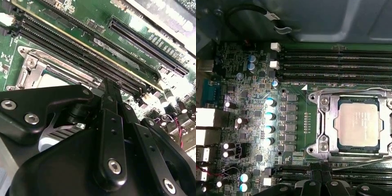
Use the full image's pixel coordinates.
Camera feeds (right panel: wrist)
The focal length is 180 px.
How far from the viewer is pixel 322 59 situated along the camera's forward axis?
191mm

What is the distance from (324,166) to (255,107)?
0.313 ft

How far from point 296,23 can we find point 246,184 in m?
0.167

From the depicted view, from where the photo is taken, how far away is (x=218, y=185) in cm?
17.4

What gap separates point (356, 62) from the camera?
0.186 metres

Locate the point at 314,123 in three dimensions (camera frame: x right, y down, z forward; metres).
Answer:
(0.021, 0.027, 0.184)

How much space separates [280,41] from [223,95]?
0.287 feet

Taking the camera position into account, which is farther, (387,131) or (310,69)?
(310,69)

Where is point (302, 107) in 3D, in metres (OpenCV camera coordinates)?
(0.009, 0.011, 0.189)

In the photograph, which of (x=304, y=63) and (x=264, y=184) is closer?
(x=264, y=184)

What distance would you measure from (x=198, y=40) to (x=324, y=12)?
0.358 ft

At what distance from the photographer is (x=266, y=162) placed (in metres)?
0.184

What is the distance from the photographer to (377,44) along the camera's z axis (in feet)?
0.622

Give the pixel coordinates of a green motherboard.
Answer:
(256, 82)

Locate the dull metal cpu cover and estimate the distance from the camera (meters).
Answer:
(324, 105), 0.181 meters

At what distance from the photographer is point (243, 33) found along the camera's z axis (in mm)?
193

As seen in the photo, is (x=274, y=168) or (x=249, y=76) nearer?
(x=274, y=168)

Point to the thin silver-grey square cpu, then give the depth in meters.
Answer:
[359, 125], 0.171 meters

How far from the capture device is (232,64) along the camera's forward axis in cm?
20.7

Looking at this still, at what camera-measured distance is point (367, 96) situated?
178 millimetres
